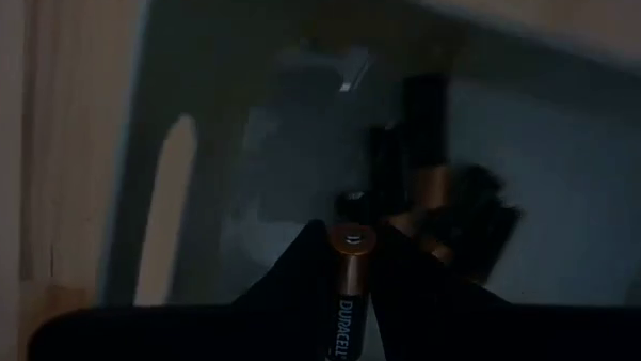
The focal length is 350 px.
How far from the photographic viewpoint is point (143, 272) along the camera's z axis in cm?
14.9

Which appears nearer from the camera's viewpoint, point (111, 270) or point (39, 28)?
point (39, 28)

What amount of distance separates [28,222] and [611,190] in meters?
0.25

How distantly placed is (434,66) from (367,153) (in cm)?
4.4

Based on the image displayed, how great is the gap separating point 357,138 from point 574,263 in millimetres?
120

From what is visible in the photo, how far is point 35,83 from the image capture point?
0.13 metres

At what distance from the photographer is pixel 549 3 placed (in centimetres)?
13.9

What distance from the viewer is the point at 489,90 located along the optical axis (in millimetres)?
142

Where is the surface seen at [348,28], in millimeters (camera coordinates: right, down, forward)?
(11, -59, 134)

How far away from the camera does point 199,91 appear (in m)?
0.14

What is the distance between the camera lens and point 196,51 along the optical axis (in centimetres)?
13.2

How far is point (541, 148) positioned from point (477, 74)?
0.04 metres

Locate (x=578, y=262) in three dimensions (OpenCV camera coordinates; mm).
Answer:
(122, 39, 162)

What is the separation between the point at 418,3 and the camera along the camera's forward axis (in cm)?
13.4

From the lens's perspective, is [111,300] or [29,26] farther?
[111,300]

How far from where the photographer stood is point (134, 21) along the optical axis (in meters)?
0.13

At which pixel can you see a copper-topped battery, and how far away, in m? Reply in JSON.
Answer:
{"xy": [347, 296], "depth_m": 0.090}

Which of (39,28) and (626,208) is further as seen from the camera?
(626,208)
